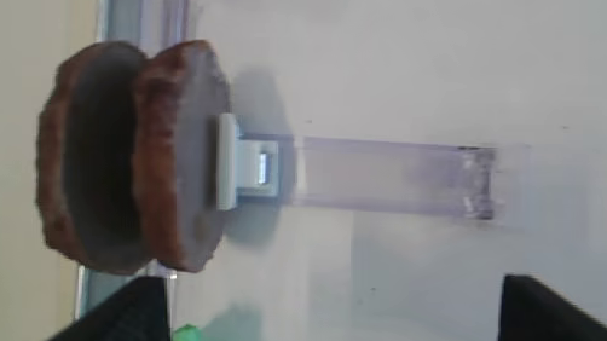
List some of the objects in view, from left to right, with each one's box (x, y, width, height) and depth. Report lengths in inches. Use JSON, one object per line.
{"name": "brown toy patty", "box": [36, 42, 114, 232], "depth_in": 8.0}
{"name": "brown toy patty", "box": [133, 41, 97, 231], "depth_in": 7.6}
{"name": "white plastic clip", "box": [216, 114, 63, 96], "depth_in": 9.6}
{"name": "clear plastic strip", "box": [245, 135, 252, 85], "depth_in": 11.0}

